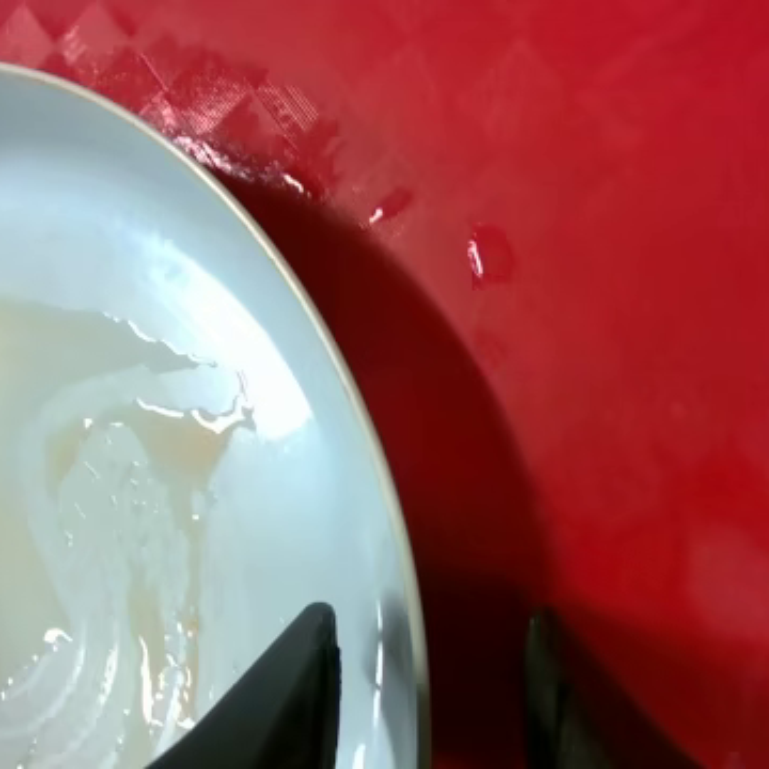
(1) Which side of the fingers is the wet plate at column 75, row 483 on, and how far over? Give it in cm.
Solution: 6.2 centimetres to the left.
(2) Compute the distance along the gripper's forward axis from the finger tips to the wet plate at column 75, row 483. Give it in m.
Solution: Roughly 0.030 metres ahead of the tips.
